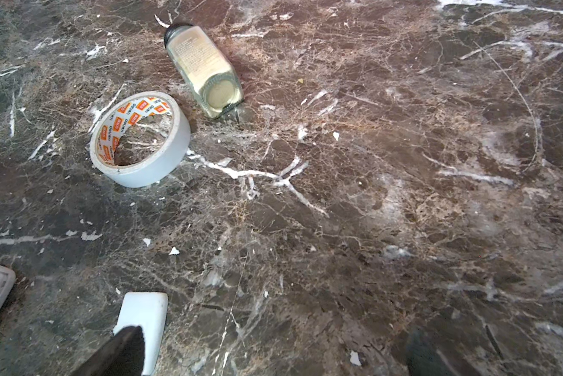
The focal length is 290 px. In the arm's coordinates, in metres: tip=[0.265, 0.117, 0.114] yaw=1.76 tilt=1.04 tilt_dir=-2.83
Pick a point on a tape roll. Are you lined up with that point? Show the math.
Tape roll: pixel (140, 106)
Spot straight below the gripper: (303, 357)
Error right in the picture ≈ -0.154 m
Error up in the picture ≈ 0.211 m
Picture right, in the arm's axes = (cos(yaw), sin(yaw)) = (cos(1.76), sin(1.76)) = (-0.188, 0.982)
Picture up, in the arm's axes = (-sin(yaw), cos(yaw)) = (-0.982, -0.188)
Move = error right × picture right + error up × picture up = -0.154 × (-0.188, 0.982) + 0.211 × (-0.982, -0.188) = (-0.178, -0.191) m
New position = tip + move = (0.265, 0.117) + (-0.178, -0.191) = (0.087, -0.074) m
Distance to move = √((-0.178)² + (-0.191)²) = 0.261 m
Lined up (within 0.02 m)? 0.261 ≥ 0.02, so no
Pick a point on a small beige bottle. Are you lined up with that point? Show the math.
Small beige bottle: pixel (206, 70)
Spot straight below the gripper: (303, 357)
Error right in the picture ≈ -0.070 m
Error up in the picture ≈ 0.208 m
Picture right, in the arm's axes = (cos(yaw), sin(yaw)) = (cos(1.76), sin(1.76)) = (-0.188, 0.982)
Picture up, in the arm's axes = (-sin(yaw), cos(yaw)) = (-0.982, -0.188)
Move = error right × picture right + error up × picture up = -0.070 × (-0.188, 0.982) + 0.208 × (-0.982, -0.188) = (-0.191, -0.108) m
New position = tip + move = (0.265, 0.117) + (-0.191, -0.108) = (0.074, 0.009) m
Distance to move = √((-0.191)² + (-0.108)²) = 0.219 m
Lined up (within 0.02 m)? 0.219 ≥ 0.02, so no
